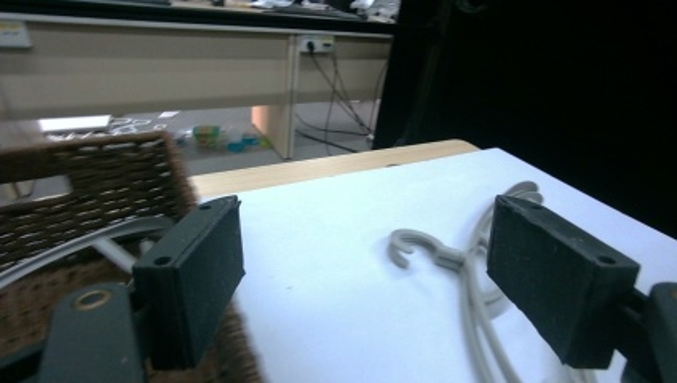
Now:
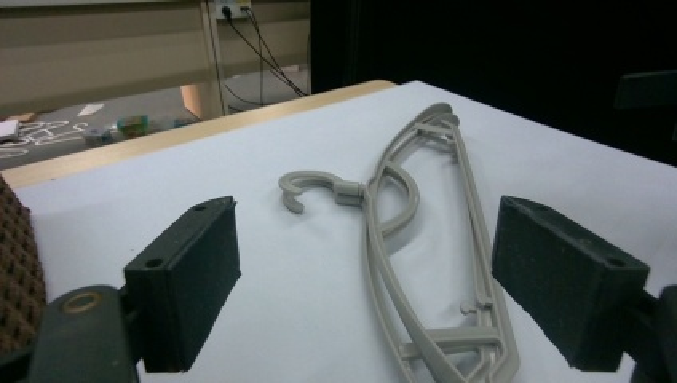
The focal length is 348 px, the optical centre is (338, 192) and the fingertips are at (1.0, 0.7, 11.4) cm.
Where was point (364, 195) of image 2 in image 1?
[464, 262]
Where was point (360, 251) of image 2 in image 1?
[461, 313]
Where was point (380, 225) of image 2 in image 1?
[483, 295]
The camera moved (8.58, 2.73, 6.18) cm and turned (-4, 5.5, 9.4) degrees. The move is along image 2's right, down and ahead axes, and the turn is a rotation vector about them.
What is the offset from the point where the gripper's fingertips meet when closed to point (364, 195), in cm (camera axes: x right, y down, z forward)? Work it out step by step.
Same point in image 1: (464, 262)
Lens distortion: small
With the camera's turn undone = (464, 262) rotated by (4, -5.5, -9.4) degrees = (434, 217)
Shift in x = 434 - 364 = 70 px
Pixels from centre = 434 - 338 = 96 px
Depth = (focal length × move right - pixels from centre × move ahead) / shift = (348 × 8.58 - 96 × 6.18) / 70 = (2985.84 - 593.28) / 70 = 2392.56 / 70 = 34.2 cm
Right of the camera = (x - centre x) × depth / focal length = (364 - 338) × 34.2 / 348 = 2.6 cm
Down from the camera = (y - centre y) × depth / focal length = (195 - 192) × 34.2 / 348 = 0.3 cm
Offset = (right, down, depth) - fingertips = (2.6, 0.3, 34.2) - (1.0, 0.7, 11.4) = (1.6, -0.4, 22.8) cm
Between the fingers? no
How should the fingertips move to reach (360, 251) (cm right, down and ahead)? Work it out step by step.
Same point in image 1: (461, 313)
Lens distortion: small
With the camera's turn undone = (461, 313) rotated by (4, -5.5, -9.4) degrees = (438, 265)
Shift in x = 438 - 360 = 78 px
Pixels from centre = 438 - 338 = 100 px
Depth = (focal length × move right - pixels from centre × move ahead) / shift = (348 × 8.58 - 100 × 6.18) / 78 = (2985.84 - 618) / 78 = 2367.84 / 78 = 30.4 cm
Right of the camera = (x - centre x) × depth / focal length = (360 - 338) × 30.4 / 348 = 1.9 cm
Down from the camera = (y - centre y) × depth / focal length = (251 - 192) × 30.4 / 348 = 5.2 cm
Offset = (right, down, depth) - fingertips = (1.9, 5.2, 30.4) - (1.0, 0.7, 11.4) = (0.9, 4.5, 19.0) cm
Between the fingers? no
